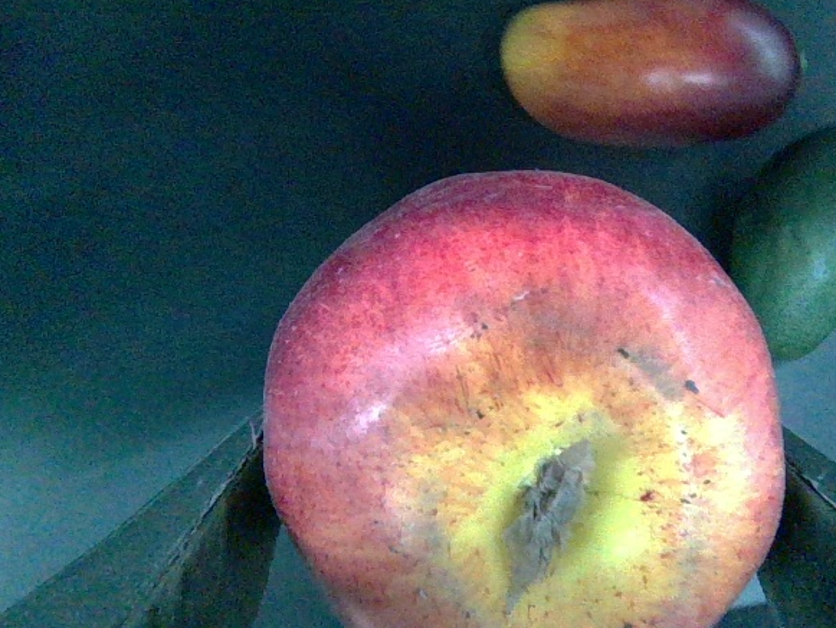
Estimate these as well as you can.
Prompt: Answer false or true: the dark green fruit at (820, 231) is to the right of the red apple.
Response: True.

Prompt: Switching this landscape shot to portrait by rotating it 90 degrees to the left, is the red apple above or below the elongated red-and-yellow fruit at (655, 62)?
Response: Below.

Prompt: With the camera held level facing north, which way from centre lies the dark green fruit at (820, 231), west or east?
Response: East.

